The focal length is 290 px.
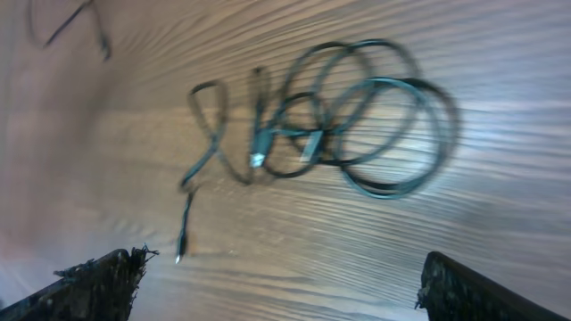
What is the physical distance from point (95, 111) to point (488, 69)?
1.780ft

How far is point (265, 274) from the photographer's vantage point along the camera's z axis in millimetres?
298

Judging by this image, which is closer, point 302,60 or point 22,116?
point 302,60

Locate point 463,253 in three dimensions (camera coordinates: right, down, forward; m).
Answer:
(0.132, 0.069, 0.210)

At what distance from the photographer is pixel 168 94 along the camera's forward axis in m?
0.388

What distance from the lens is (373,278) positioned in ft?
0.796

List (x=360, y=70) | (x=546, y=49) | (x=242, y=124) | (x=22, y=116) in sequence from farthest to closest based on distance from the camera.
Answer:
(x=22, y=116)
(x=242, y=124)
(x=360, y=70)
(x=546, y=49)

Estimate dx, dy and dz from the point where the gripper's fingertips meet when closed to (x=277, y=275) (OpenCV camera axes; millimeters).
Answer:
(-5, 82, 195)

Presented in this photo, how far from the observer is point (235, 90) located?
0.329m

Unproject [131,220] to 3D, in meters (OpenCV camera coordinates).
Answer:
(-0.221, 0.090, 0.419)

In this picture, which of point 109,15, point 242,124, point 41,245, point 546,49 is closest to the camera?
point 546,49

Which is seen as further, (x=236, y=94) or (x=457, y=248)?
(x=236, y=94)

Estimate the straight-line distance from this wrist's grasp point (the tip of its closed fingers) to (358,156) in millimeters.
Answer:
175

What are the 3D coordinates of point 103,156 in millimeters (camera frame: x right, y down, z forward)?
(-289, -4, 464)

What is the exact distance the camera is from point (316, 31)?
28.0cm

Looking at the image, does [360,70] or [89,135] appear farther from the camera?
[89,135]

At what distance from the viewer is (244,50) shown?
32.4 cm

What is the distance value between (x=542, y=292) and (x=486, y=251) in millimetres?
37

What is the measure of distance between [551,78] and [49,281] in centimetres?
76.7

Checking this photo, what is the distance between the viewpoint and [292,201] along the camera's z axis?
11.22 inches

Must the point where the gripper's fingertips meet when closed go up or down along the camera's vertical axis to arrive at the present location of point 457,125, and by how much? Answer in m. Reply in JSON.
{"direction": "up", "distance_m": 0.060}

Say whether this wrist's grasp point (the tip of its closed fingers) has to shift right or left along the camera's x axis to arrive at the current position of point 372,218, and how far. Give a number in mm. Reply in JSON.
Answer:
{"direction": "right", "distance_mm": 76}

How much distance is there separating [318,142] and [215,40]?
7.50 inches

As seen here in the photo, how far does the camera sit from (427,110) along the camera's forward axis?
227mm

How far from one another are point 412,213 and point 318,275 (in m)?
0.103

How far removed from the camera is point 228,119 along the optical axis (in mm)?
331

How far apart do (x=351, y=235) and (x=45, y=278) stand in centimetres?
62.2
